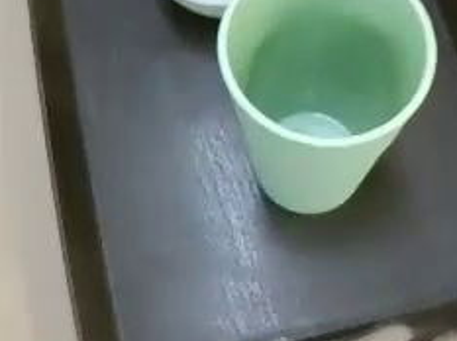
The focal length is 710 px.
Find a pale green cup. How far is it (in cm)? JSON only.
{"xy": [324, 38], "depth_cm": 34.6}
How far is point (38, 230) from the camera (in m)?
0.432
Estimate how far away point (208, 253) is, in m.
0.420
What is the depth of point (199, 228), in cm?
42.4
